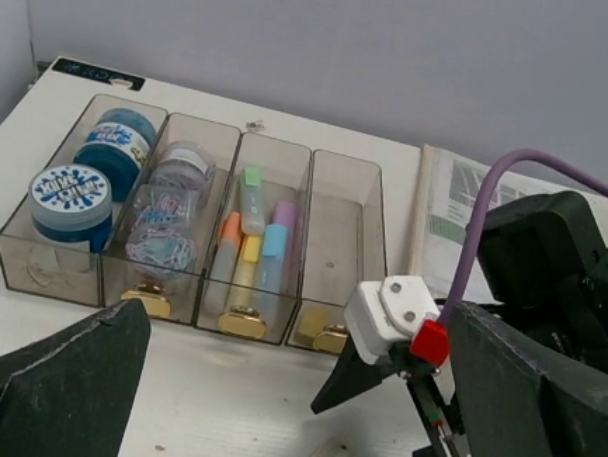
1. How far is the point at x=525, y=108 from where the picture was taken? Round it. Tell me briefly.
In this image, the depth of the point at x=525, y=108 is roughly 75 centimetres.
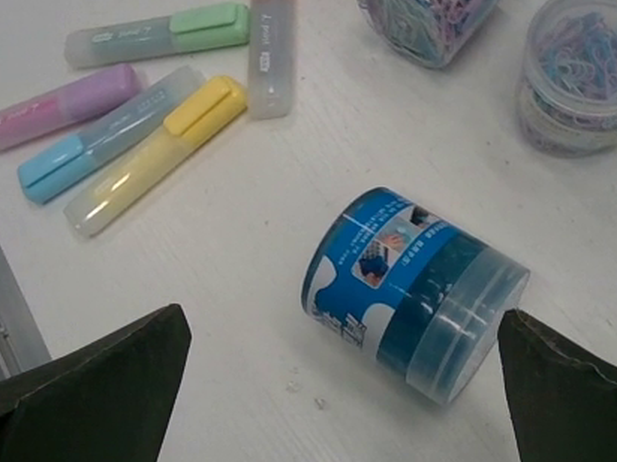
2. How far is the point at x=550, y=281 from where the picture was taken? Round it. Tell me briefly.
In this image, the depth of the point at x=550, y=281 is roughly 26 centimetres.
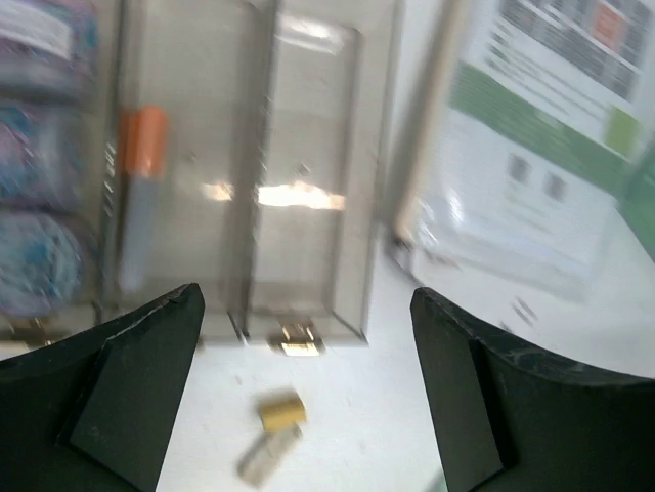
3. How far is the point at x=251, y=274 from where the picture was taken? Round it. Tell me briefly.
In this image, the depth of the point at x=251, y=274 is roughly 30 centimetres.
